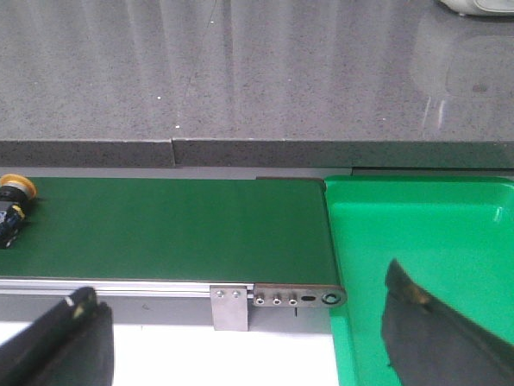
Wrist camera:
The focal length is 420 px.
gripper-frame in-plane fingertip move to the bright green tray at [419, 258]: right 20.2 cm, down 16.3 cm
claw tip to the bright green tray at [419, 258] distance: 42.0 cm
